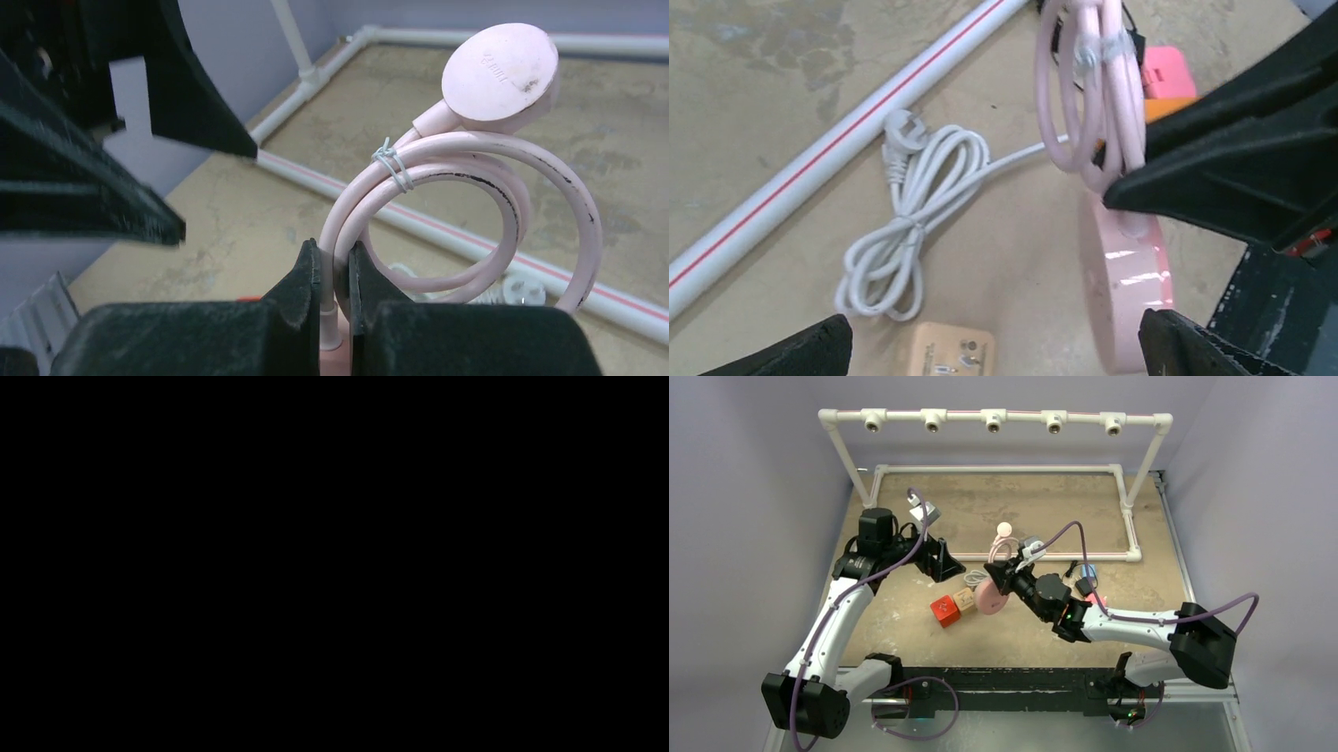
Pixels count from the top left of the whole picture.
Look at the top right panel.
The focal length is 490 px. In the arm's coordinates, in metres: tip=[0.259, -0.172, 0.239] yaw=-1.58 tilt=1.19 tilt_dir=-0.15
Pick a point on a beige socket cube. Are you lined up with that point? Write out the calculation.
Beige socket cube: pixel (940, 373)
Going straight down, the gripper lands at: (926, 358)
Gap right in the picture ≈ 0.010 m
Gap up in the picture ≈ -0.008 m
Picture right, in the arm's axes = (cos(yaw), sin(yaw)) = (cos(-1.58), sin(-1.58)) = (-0.009, -1.000)
Picture up, in the arm's axes = (-sin(yaw), cos(yaw)) = (1.000, -0.009)
Move = gap right · picture right + gap up · picture up = 0.010 · (-0.009, -1.000) + (-0.008) · (1.000, -0.009) = (-0.008, -0.010) m
Target = tip + move = (0.259, -0.172) + (-0.008, -0.010) = (0.251, -0.182) m
Distance to move = √((-0.008)² + (-0.010)²) = 0.013 m
Lined up (within 0.02 m)? 0.013 < 0.02, so yes
